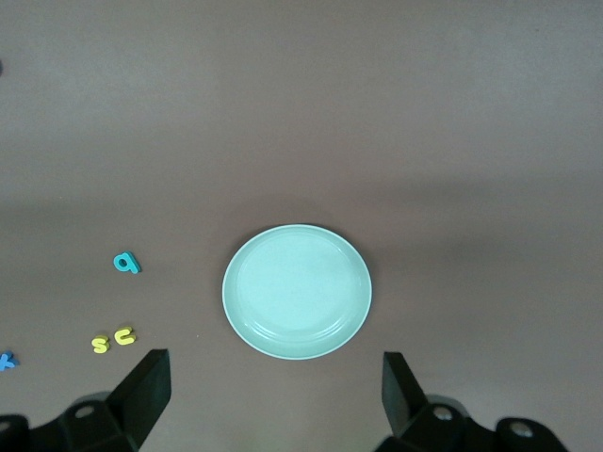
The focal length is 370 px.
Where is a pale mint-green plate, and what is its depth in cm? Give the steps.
Location: (296, 287)
Edges: (222, 291), (370, 291)
Size in the image = 370 - 222 = 148 px
Actual size: about 19.7 cm
Depth = focal length * actual size / size in the image = 370 * 19.7 / 148 = 49.2 cm
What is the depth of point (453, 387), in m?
0.56
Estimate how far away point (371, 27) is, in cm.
41.5
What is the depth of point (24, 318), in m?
0.51
